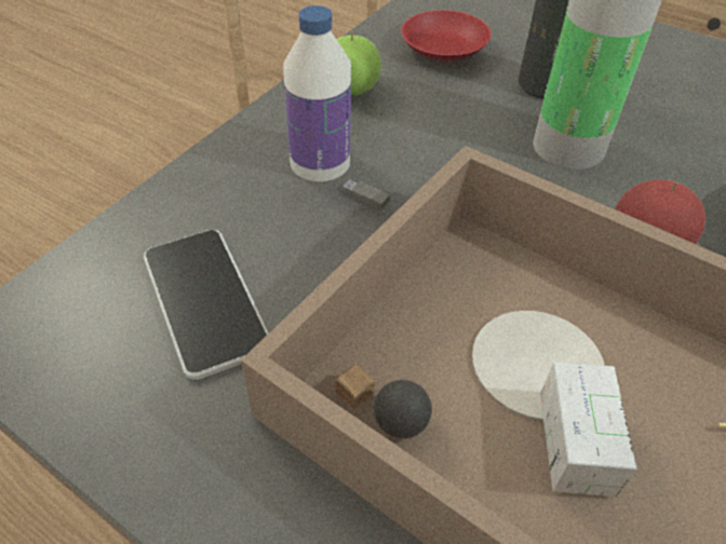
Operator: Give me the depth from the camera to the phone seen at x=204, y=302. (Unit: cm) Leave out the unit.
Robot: 57.8
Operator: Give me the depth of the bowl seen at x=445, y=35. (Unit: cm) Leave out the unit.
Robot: 89.4
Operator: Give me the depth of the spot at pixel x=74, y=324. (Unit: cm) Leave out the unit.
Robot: 56.9
